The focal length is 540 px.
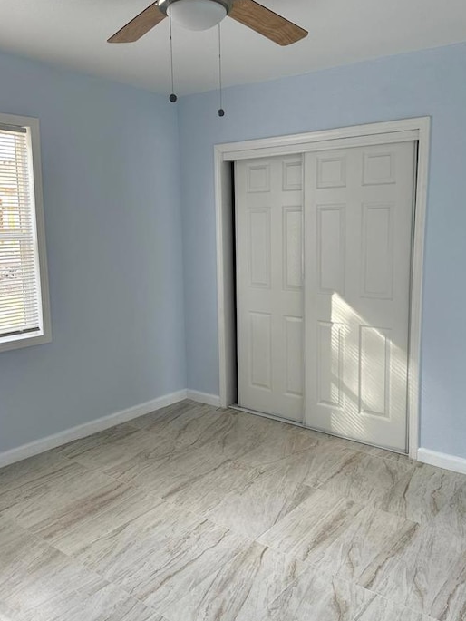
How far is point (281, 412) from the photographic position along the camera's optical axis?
4.07 m

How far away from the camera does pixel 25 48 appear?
300cm

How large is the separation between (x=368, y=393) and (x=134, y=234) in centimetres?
201

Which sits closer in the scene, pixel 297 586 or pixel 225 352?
pixel 297 586

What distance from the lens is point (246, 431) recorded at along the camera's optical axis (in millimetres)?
3860

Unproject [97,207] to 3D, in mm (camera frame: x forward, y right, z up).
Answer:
(3683, -930, 711)

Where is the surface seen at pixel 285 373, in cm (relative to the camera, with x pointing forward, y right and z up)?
(401, 39, -47)

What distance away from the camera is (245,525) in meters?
2.69

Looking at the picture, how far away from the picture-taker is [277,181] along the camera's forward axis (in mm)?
3804

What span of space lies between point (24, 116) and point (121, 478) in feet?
7.32

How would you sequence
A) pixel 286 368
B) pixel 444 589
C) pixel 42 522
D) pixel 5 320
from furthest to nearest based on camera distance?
pixel 286 368 → pixel 5 320 → pixel 42 522 → pixel 444 589

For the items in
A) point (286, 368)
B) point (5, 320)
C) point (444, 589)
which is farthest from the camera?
point (286, 368)

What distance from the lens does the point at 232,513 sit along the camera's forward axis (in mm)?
2806

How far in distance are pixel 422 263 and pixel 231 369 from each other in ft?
5.93

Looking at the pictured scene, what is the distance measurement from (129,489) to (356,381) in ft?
5.22

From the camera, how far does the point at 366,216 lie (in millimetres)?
3357

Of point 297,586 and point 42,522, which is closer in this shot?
point 297,586

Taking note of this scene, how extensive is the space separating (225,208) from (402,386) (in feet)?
6.02

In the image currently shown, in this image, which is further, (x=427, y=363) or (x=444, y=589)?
(x=427, y=363)

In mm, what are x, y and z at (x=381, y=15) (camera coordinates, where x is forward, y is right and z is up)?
(2491, 704, 1399)

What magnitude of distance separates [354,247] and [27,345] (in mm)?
2143

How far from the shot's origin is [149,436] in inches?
149

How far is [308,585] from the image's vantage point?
2.25 metres
